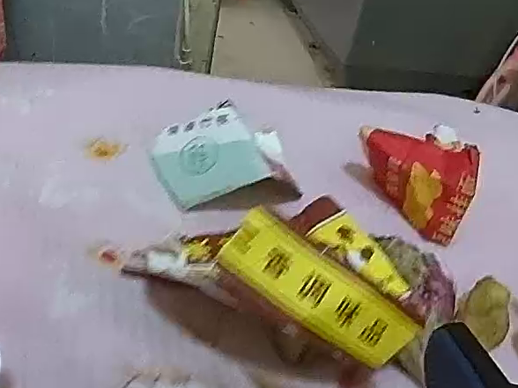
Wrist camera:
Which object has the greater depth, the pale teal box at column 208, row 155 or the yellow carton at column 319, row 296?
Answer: pale teal box
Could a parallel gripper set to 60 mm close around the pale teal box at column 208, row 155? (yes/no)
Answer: yes
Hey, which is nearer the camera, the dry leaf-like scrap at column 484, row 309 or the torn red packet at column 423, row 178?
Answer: dry leaf-like scrap
